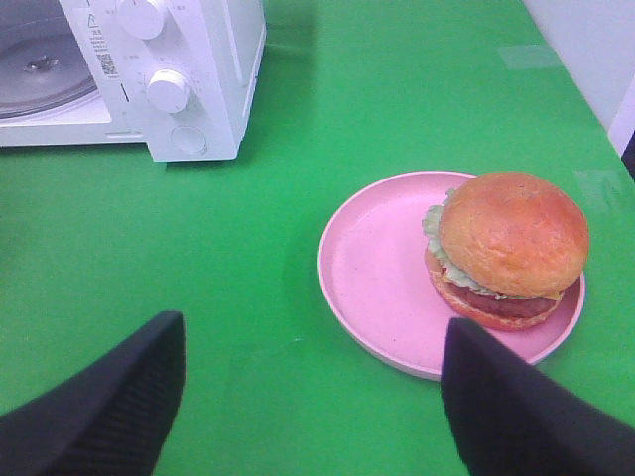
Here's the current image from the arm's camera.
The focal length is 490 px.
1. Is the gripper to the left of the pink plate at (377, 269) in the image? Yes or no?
Yes.
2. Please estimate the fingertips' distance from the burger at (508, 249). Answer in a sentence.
The Euclidean distance from the gripper fingertips to the burger at (508, 249) is 25.0 cm.
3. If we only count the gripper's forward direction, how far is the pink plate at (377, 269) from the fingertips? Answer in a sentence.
Ignoring sideways offset, the pink plate at (377, 269) is ahead of the fingertips along the gripper's axis by 28.7 cm.
